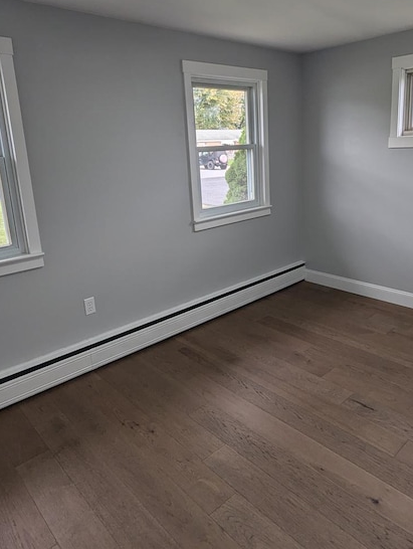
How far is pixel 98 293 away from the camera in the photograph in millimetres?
2913

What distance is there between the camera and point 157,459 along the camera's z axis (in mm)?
2117

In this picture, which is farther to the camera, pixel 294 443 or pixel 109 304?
pixel 109 304

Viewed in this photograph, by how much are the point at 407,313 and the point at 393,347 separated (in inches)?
26.5

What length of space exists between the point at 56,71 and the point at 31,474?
88.2 inches

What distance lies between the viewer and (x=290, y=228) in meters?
4.17

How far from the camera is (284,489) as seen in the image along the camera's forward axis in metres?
1.87

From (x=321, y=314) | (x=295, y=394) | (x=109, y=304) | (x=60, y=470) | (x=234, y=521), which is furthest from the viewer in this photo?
(x=321, y=314)

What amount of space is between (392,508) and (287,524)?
0.46 m

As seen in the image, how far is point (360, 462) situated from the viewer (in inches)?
77.6

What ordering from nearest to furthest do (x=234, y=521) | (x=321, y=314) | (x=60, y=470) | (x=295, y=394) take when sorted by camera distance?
(x=234, y=521) < (x=60, y=470) < (x=295, y=394) < (x=321, y=314)

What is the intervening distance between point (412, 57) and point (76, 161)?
2730mm

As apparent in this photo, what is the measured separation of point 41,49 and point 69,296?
1558 millimetres

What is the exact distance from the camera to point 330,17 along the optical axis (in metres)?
2.54

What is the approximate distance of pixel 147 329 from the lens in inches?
125

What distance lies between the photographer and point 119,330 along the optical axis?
306cm

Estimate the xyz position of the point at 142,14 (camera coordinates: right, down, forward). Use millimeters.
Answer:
(-417, -1700, 2447)

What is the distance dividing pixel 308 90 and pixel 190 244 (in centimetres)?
203

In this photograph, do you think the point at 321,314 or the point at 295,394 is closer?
the point at 295,394

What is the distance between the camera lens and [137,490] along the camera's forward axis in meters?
1.95

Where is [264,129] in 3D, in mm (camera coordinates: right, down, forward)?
(561, -1396, 3599)

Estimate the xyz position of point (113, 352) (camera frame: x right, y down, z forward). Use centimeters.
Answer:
(-67, 55, 302)

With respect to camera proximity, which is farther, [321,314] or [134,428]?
[321,314]
